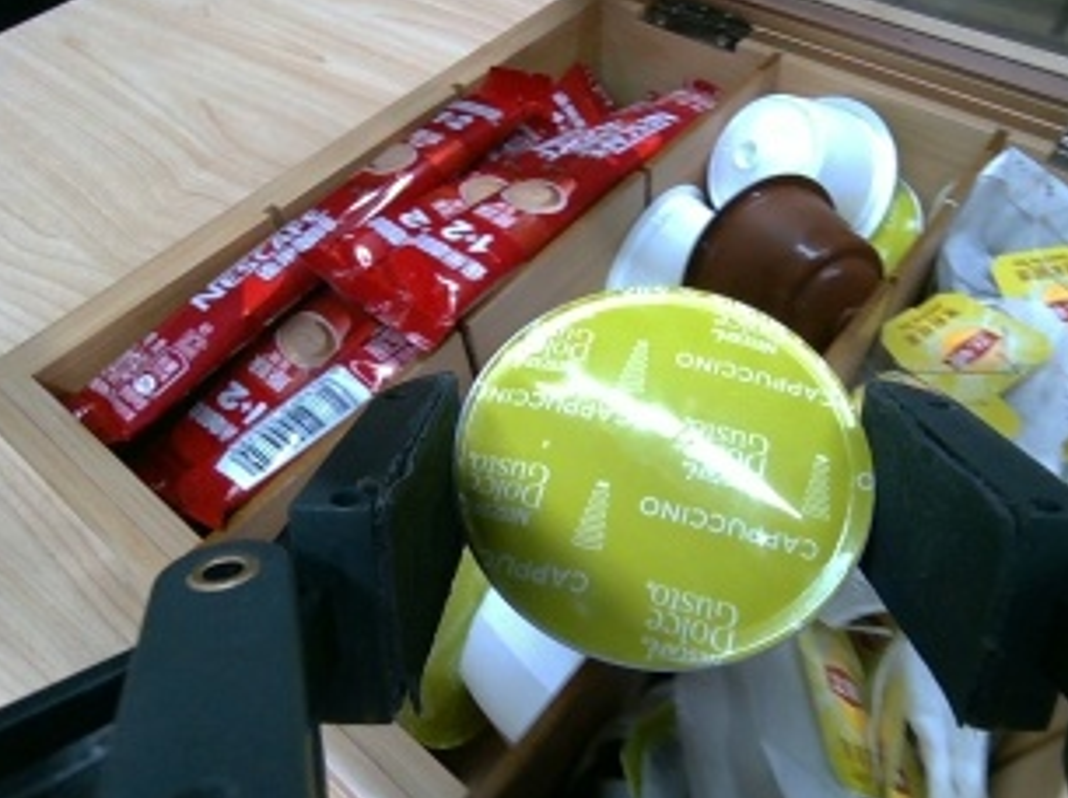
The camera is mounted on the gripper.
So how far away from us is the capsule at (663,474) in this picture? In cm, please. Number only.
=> 8.4
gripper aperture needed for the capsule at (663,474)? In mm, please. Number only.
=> 47
